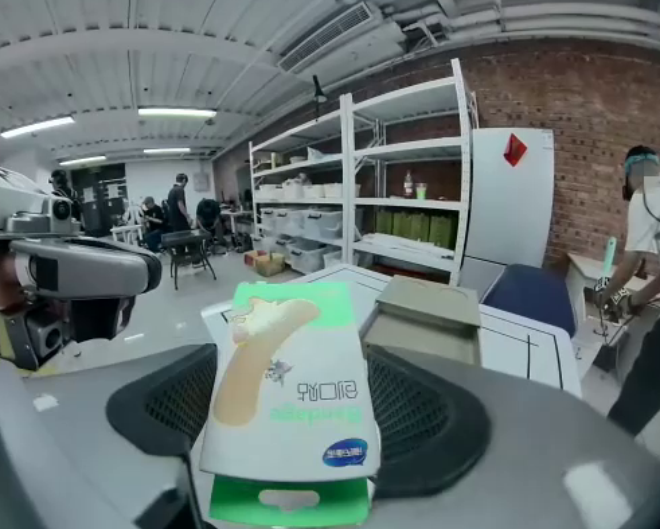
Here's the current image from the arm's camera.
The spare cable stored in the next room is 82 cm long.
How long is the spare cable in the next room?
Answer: 82 cm
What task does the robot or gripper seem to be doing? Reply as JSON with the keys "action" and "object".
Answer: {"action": "picking up or moving", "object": "bandage package"}
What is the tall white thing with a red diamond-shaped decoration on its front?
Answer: a refrigerator
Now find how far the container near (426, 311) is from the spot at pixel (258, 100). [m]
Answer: My estimate is 4.09 meters.
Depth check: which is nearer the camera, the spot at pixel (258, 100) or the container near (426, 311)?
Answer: The container near (426, 311), by the look of it.
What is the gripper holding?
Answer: a bandage package
